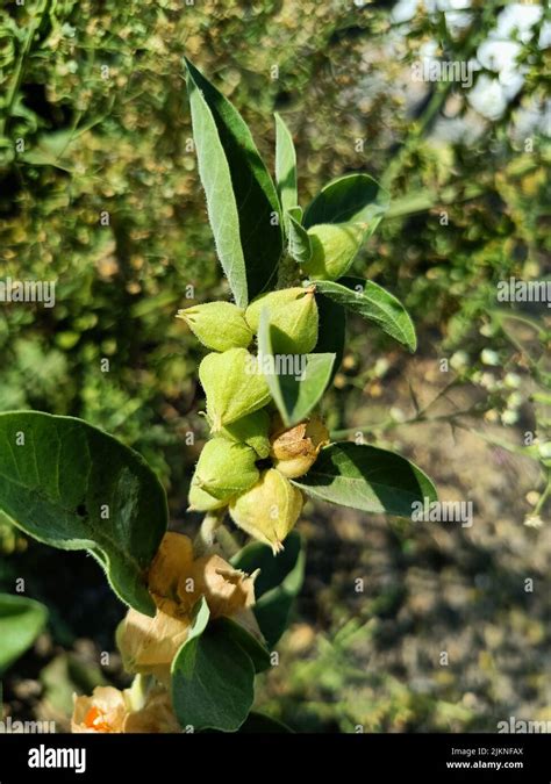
Measured from the camera, the green leaf seen at column 234, row 192 is 28.4cm away.
The vector from the spot at column 226, row 200 to the cluster of green berries seen at column 252, row 415 has a length of 4.8cm.
The depth at the cluster of green berries seen at column 252, row 415 is 27.9cm.
The camera is separated from the spot at column 348, row 198 by 30.9cm.
By my estimate, the green fruit husk seen at column 269, row 509 is 27.9cm from the camera.
